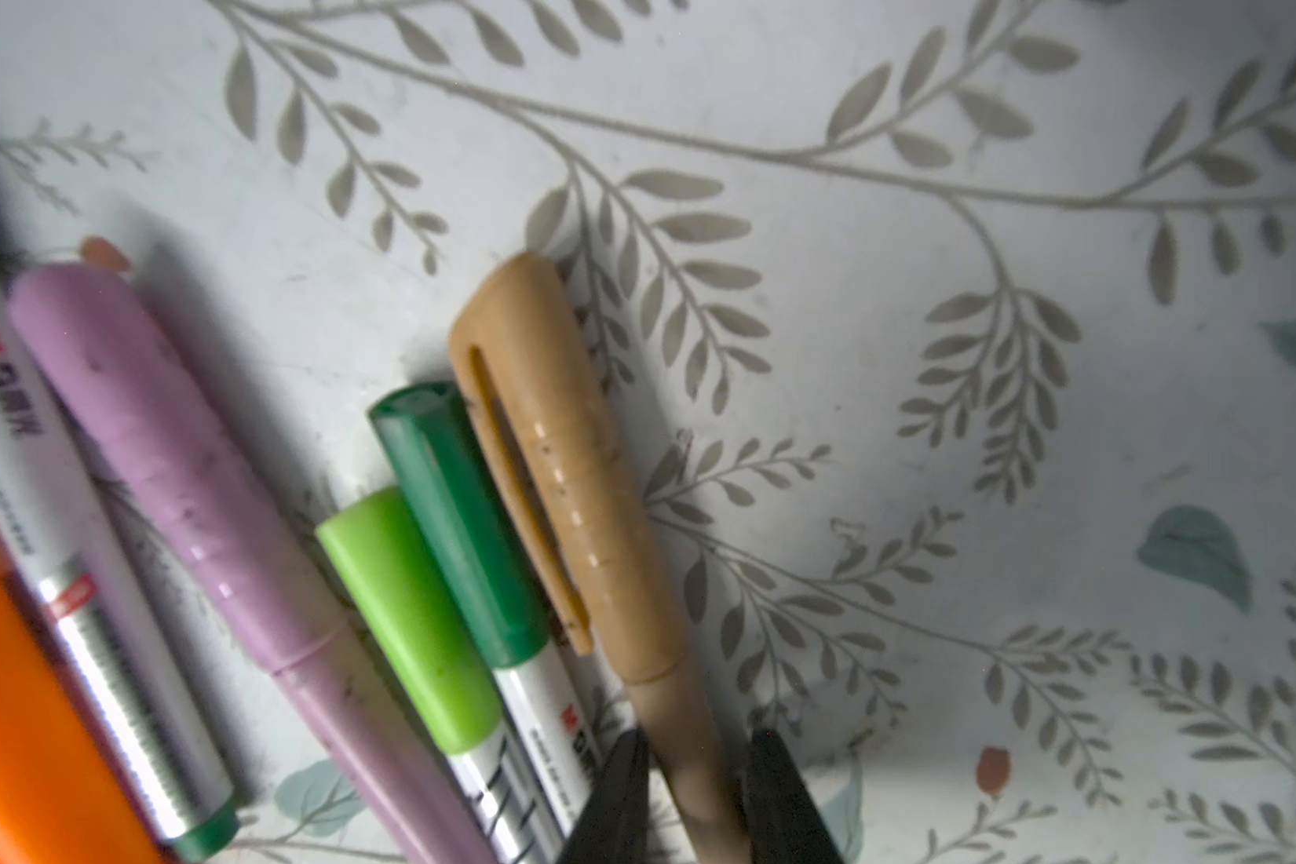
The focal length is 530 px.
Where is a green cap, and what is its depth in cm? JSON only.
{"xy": [370, 537], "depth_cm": 7.7}
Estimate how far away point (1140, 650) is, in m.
0.09
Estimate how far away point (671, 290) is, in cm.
7.5
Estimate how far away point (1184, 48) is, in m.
0.07
